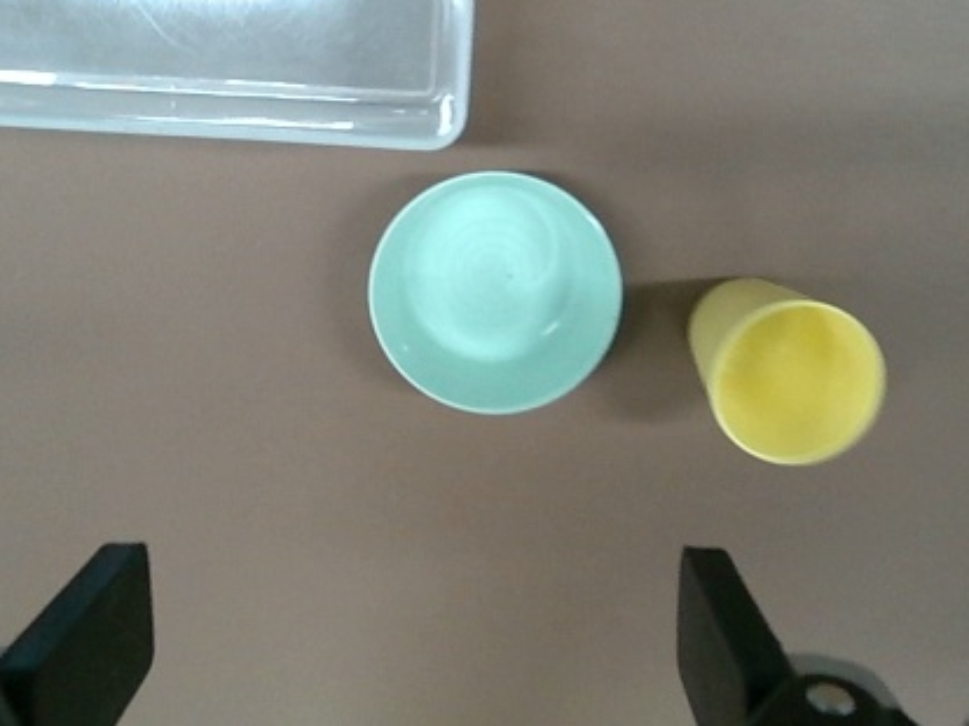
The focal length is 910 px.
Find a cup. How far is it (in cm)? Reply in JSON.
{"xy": [789, 368], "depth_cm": 44.3}
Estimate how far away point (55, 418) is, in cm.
48.9
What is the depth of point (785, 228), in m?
0.469
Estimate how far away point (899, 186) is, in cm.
46.4
